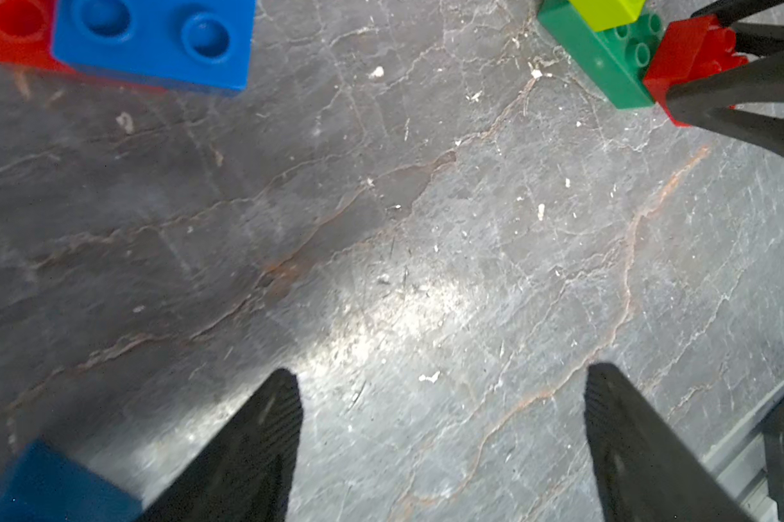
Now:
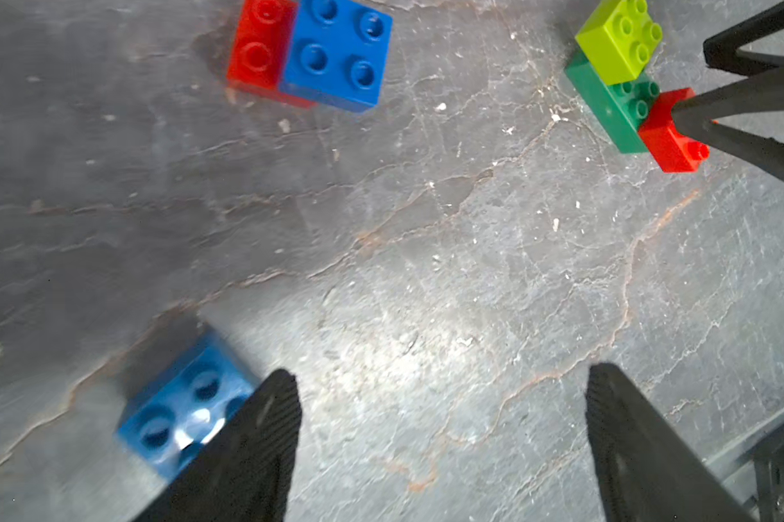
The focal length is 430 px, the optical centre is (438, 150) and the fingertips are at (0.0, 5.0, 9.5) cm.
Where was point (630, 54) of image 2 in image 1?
out of view
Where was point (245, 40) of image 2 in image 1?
out of view
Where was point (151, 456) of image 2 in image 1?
out of view
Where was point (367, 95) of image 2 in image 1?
[223, 70]
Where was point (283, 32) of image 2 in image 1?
out of view
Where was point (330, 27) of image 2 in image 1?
out of view
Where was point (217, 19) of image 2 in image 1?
out of view
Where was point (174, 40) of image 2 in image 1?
out of view
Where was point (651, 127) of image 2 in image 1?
[655, 76]
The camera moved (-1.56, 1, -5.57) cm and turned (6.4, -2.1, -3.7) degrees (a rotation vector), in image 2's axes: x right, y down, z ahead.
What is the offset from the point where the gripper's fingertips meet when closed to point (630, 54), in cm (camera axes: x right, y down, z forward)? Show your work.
Match in image 1: out of view, so can't triangulate
Estimated depth ≈ 21.3 cm
Right of the camera ≈ 9.5 cm
Down from the camera ≈ -4.5 cm
Offset = (right, down, depth) - fingertips = (9.5, -4.5, 21.3) - (0.0, 5.0, 9.5) = (9.5, -9.5, 11.8) cm
Is that point where the fingertips would close? no
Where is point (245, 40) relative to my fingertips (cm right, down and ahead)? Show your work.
Match in image 1: out of view, so can't triangulate
Estimated depth ≈ 14.7 cm
Right of the camera ≈ -6.6 cm
Down from the camera ≈ -3.5 cm
Offset = (right, down, depth) - fingertips = (-6.6, -3.5, 14.7) - (0.0, 5.0, 9.5) = (-6.6, -8.5, 5.2) cm
Is that point where the fingertips would close? no
